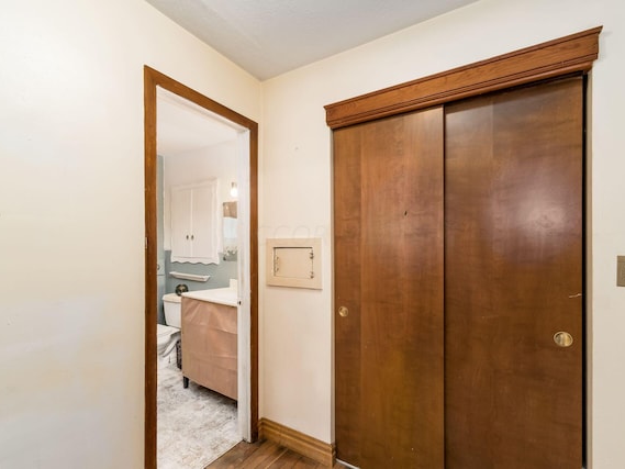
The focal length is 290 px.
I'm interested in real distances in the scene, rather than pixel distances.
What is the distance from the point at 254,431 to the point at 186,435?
481 mm

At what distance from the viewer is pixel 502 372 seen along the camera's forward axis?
1302mm

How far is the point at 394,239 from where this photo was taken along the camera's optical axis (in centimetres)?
156

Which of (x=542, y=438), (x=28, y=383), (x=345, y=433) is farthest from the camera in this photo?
(x=345, y=433)

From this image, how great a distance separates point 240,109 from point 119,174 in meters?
0.88

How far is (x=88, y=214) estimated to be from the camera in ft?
3.89

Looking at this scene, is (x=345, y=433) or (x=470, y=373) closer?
(x=470, y=373)

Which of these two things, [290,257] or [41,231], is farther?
[290,257]

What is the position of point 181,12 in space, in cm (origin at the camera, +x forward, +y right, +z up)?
(143, -62, 106)

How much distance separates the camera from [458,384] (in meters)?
1.41

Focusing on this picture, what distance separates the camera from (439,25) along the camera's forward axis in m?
1.42

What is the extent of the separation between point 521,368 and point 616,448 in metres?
0.37

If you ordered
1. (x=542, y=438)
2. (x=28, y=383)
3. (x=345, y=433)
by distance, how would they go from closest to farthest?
(x=28, y=383) < (x=542, y=438) < (x=345, y=433)

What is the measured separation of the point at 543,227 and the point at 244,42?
1.75 metres

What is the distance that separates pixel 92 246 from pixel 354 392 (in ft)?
4.88

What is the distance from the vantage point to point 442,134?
4.68ft

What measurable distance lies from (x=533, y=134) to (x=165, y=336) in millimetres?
3498

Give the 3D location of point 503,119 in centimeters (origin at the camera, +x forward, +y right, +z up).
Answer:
(130, 87, 52)

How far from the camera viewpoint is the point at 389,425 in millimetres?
1572

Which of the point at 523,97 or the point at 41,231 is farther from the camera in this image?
the point at 523,97

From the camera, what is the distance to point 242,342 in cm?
198

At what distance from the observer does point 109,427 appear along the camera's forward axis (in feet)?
4.05

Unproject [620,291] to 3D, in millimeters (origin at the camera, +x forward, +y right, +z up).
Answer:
(1060, 1153, -213)
